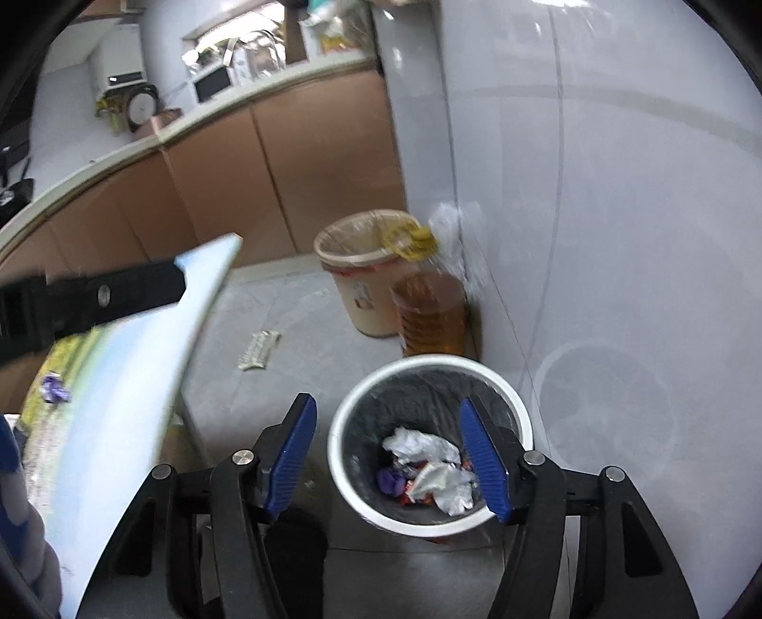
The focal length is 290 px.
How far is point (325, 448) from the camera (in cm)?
60.7
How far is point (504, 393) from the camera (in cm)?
35.3
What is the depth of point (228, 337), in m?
0.956
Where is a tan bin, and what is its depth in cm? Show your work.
Location: (350, 248)
Edges: (362, 332), (366, 212)
Apparent size = sqrt((366 - 362)^2 + (332 - 212)^2) = 120 px
Real size ≈ 34.7 cm
Depth = focal length * real size / apparent size = 290 * 34.7 / 120 = 83.9 cm
